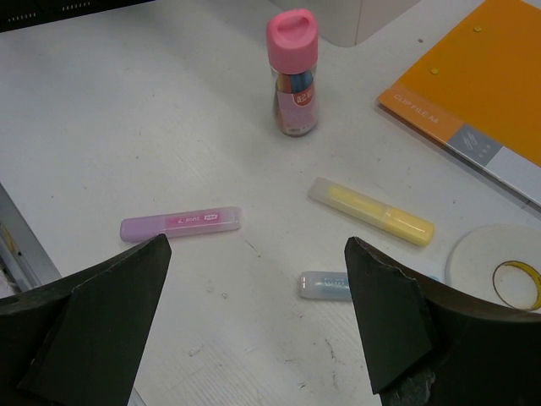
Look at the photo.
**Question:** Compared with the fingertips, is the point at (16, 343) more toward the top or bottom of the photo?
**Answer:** bottom

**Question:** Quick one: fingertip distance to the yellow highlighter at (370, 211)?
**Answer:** about 186 millimeters

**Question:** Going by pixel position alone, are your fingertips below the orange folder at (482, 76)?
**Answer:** yes

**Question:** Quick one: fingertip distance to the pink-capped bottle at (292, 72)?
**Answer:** about 184 millimeters

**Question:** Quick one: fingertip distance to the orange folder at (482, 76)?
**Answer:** about 356 millimeters

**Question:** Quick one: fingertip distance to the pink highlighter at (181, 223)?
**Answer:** about 188 millimeters

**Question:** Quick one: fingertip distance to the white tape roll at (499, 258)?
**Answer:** about 246 millimeters

